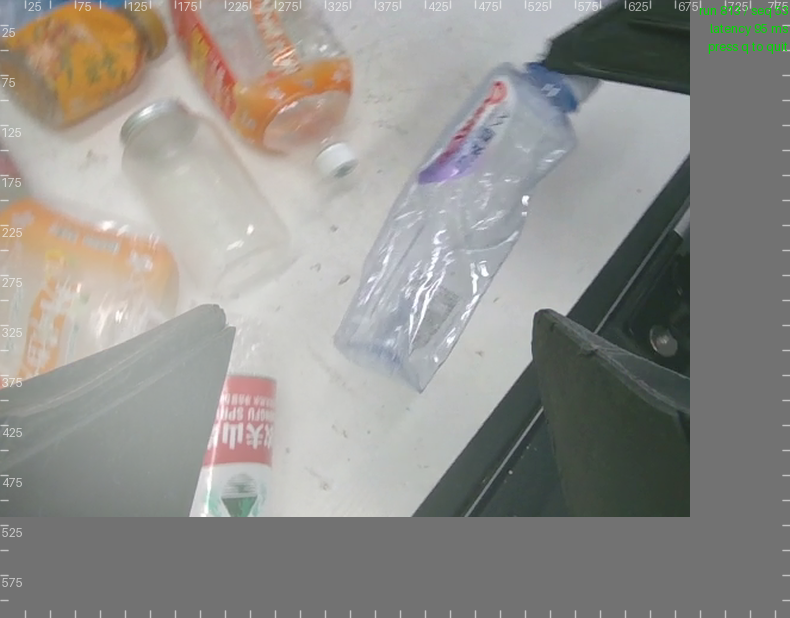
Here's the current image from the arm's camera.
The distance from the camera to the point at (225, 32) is 0.388 metres.
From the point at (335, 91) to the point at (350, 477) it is 0.284 metres.
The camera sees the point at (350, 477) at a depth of 0.360 metres.
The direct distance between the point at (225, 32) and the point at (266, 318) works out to 0.213 metres.
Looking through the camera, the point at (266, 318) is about 0.388 metres away.
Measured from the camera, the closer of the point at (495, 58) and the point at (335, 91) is the point at (335, 91).
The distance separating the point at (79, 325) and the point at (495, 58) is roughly 0.465 metres.
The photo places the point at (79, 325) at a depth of 0.304 metres.
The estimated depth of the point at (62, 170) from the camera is 0.396 metres.
